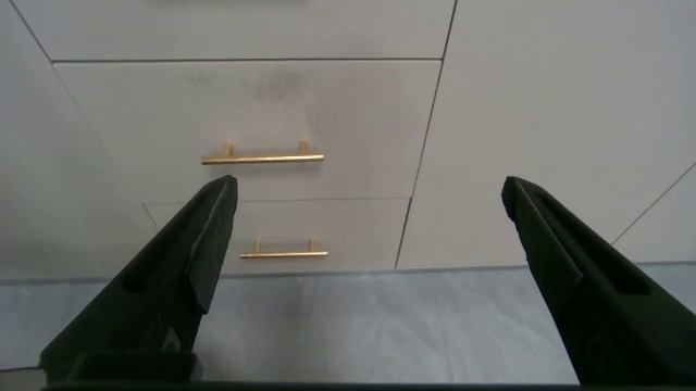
- I'm checking: the point at 60,162 further than 340mm from the camera? Reply YES or NO.
= YES
- Along the viewing direction, how far away is the point at 98,249 in millimetres? No need to be exact.
= 690
- Which is nearer to us in this shot, the point at 296,124 or the point at 186,37?
= point at 186,37
- Work out how far the point at 98,106 is from the camera's viewpoint. Answer in millimetres. No need to be exact.
= 427
- What's the z-distance of the point at 42,236 from the camera in millimetres? No need to be exact.
= 645
- How far is the point at 641,218 from where the picture was taken in millimetres? No need to be exact.
= 712
- Based on this photo, what's the distance between the point at 42,236 and the point at 98,106 in millimetres? No need to be exact.
= 381
- Give the 3D distance separating the point at 641,218 and the point at 186,37. Answer in millimetres. No need to be exact.
= 866
